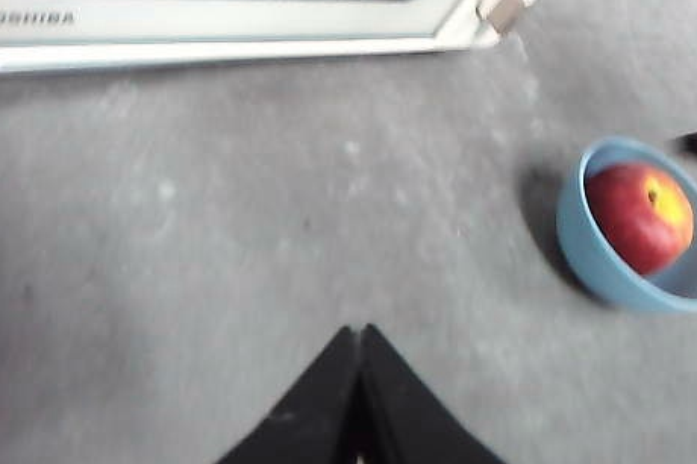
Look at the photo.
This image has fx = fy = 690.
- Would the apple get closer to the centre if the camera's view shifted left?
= no
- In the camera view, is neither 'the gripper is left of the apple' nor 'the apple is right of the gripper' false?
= yes
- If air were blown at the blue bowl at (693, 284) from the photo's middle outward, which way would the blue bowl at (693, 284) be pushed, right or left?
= right
